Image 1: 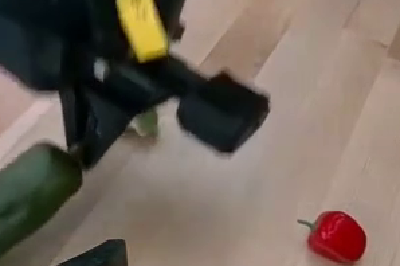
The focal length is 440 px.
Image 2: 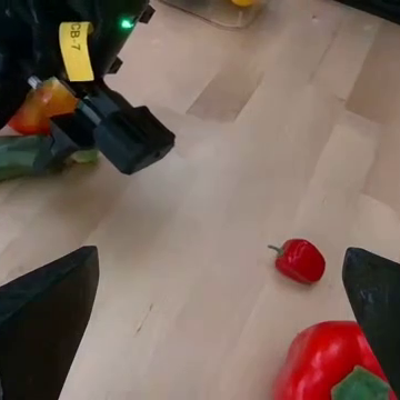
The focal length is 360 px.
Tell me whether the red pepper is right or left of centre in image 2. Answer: Right.
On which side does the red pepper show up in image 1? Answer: Right.
